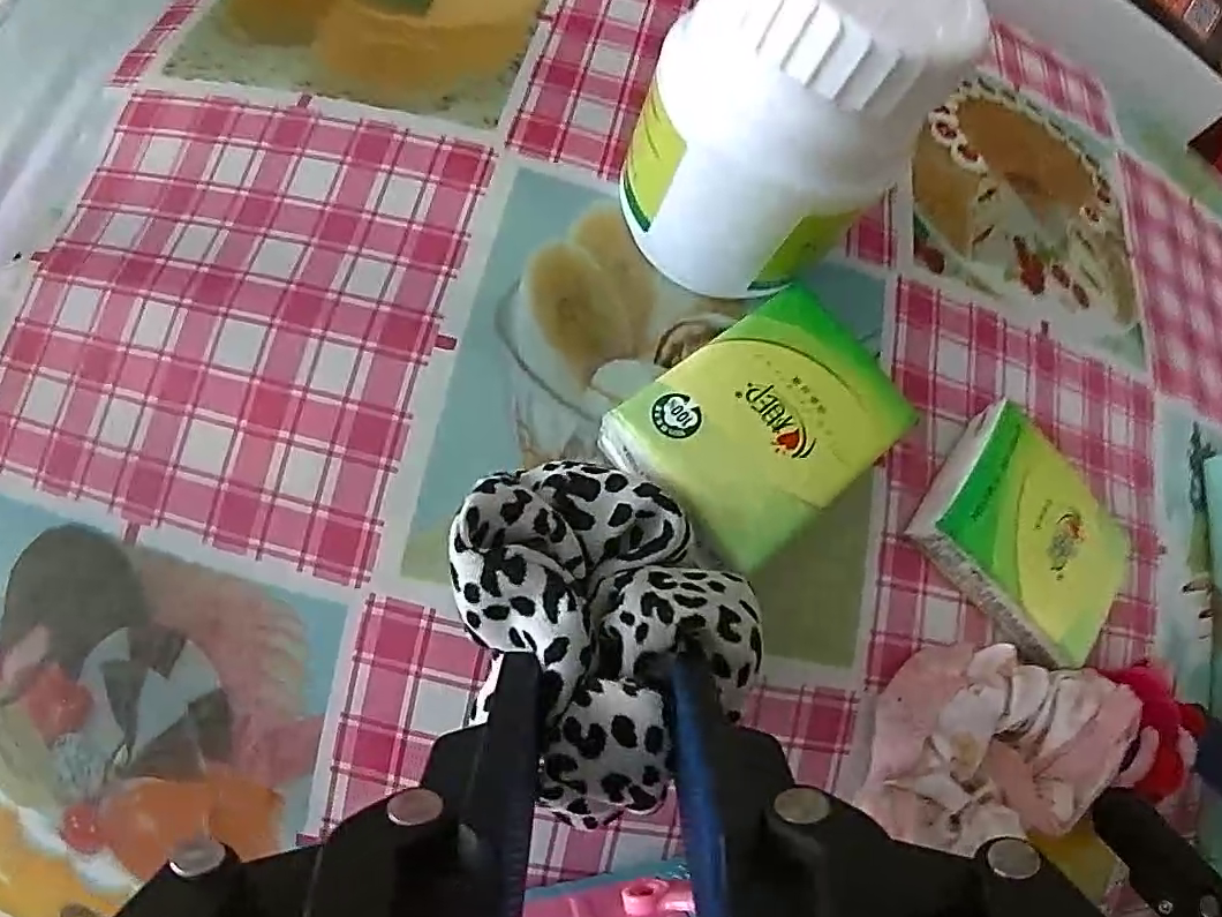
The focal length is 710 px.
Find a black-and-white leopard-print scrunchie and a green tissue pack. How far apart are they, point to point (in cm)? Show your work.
Black-and-white leopard-print scrunchie: pixel (578, 532), depth ≈ 13.5 cm
Green tissue pack: pixel (756, 440), depth ≈ 15.2 cm
Offset across the image ≈ 4.3 cm
Depth offset = 15.2 - 13.5 = 1.7 cm
Distance = √(offset across the image² + depth offset²) = √(4.3² + 1.7²) = 4.6 cm
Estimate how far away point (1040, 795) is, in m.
0.138
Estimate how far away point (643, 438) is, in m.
0.149
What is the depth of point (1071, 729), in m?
0.142
